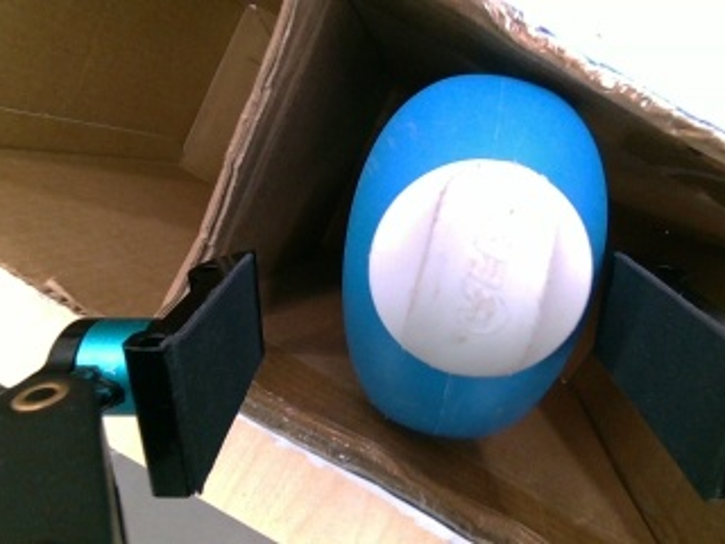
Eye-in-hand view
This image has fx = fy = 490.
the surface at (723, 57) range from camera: 22.3 cm
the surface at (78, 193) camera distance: 17.4 cm
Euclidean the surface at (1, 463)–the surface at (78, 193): 14.3 cm
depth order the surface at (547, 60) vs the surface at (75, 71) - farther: the surface at (75, 71)
